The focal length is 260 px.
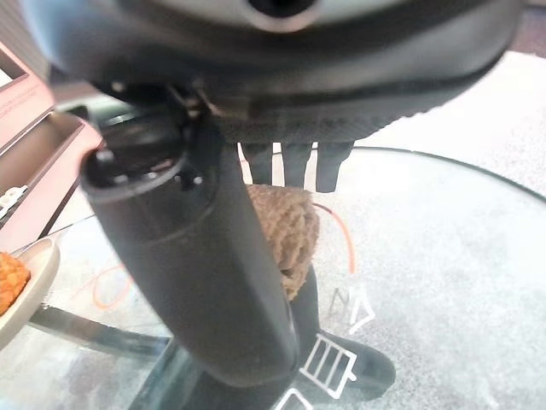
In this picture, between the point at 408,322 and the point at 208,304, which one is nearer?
the point at 208,304

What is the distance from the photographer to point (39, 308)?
336 mm

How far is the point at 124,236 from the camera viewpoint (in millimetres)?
58

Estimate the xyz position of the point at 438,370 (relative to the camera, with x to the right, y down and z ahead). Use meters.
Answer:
(0.249, 0.235, 0.384)

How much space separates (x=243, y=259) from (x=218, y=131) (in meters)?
0.034

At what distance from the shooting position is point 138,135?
5.6 cm

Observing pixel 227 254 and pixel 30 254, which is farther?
pixel 30 254

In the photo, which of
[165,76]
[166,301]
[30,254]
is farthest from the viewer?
[30,254]

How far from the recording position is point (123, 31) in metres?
0.041

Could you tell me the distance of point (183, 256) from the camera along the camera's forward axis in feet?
0.202

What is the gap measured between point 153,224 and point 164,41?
35 millimetres

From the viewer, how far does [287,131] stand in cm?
6.8

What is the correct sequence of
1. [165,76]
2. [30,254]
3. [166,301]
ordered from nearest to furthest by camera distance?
1. [165,76]
2. [166,301]
3. [30,254]

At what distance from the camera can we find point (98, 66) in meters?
0.046

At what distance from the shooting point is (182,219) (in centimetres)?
5.8

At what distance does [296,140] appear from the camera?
0.241 feet

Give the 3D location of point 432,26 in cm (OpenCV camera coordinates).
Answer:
(2.7, -3.1, 4.2)

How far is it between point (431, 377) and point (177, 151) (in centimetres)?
49.1

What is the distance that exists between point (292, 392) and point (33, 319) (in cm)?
37.2

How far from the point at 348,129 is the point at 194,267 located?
2.11 inches

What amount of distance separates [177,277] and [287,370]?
0.184 ft

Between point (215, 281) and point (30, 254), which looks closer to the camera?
point (215, 281)

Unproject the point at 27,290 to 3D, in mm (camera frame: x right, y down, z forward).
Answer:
(-309, 98, 323)
